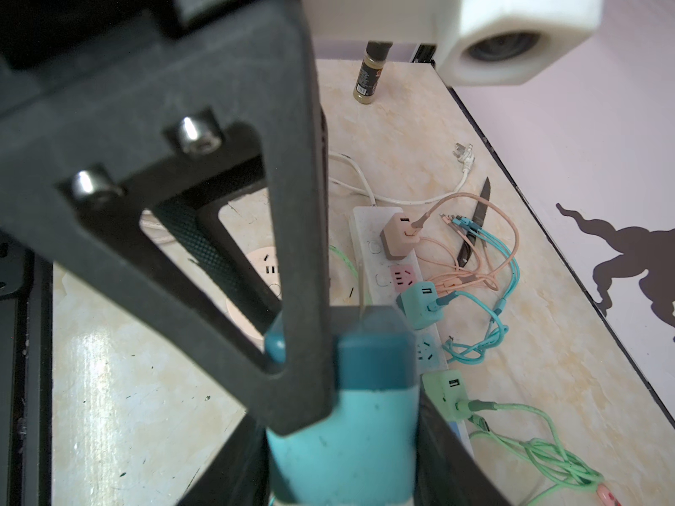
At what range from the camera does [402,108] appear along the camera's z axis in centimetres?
55.9

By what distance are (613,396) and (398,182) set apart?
429 mm

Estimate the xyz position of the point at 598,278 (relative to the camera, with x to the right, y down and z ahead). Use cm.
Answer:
(46.1, 4.1, 49.7)

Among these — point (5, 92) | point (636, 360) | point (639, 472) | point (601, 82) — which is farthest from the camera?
point (636, 360)

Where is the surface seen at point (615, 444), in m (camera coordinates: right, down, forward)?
(0.372, 0.238, 0.382)

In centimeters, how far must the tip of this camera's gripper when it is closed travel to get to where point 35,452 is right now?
30.2

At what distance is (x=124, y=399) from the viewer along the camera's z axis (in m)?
0.27

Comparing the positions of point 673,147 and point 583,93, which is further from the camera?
point 583,93

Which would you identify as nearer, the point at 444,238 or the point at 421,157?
the point at 444,238

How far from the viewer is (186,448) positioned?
0.27 metres

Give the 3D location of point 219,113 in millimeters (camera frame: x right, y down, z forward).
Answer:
(-20, -22, 47)

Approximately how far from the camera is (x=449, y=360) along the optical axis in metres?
0.35

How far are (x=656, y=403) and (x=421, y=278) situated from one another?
1.355ft

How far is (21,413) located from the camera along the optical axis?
0.25 meters

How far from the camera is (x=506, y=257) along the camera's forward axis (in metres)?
0.45

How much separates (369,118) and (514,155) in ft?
1.04

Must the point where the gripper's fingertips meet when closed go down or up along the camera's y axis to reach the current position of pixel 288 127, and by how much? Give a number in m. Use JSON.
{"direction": "up", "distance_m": 0.068}

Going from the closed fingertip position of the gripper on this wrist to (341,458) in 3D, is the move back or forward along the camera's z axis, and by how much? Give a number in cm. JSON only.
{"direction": "back", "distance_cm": 2.2}

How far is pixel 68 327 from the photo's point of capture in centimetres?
27.7

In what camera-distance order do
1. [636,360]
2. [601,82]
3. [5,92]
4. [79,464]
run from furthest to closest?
1. [636,360]
2. [601,82]
3. [79,464]
4. [5,92]

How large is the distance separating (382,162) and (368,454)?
1.493 ft

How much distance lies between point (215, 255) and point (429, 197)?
0.44 meters

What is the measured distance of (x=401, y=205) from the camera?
17.85 inches

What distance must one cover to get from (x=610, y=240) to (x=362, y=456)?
60.8 centimetres

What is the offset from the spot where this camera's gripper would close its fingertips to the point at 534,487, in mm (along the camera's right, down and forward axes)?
(225, 203, 234)

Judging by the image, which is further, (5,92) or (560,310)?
(560,310)

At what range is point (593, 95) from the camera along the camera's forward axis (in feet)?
1.47
